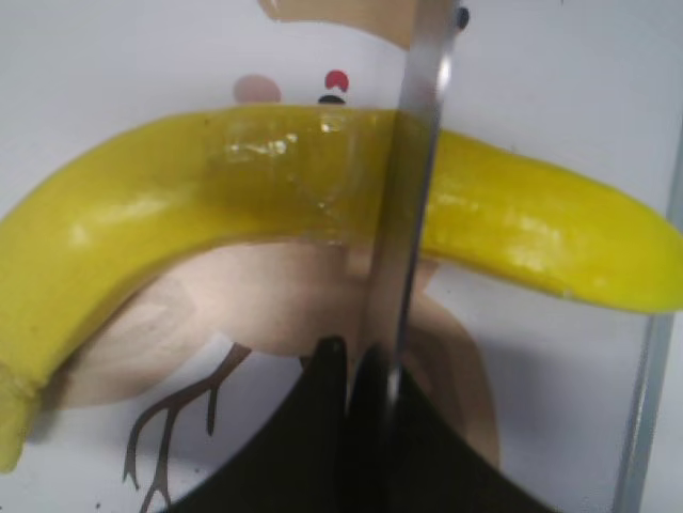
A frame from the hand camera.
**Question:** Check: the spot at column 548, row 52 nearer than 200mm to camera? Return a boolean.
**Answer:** True

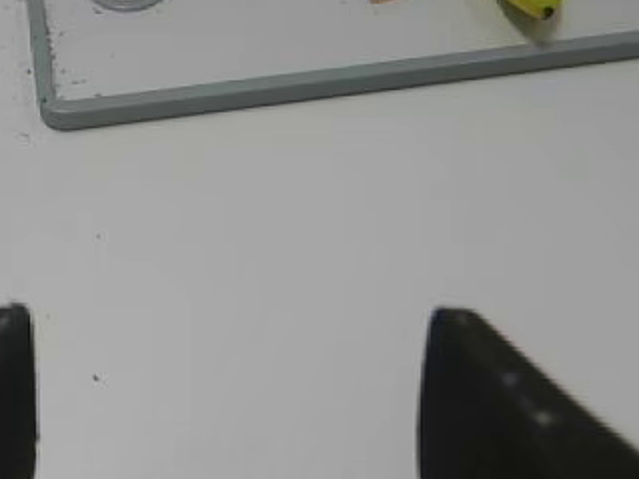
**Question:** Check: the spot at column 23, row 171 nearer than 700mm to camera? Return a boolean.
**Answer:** True

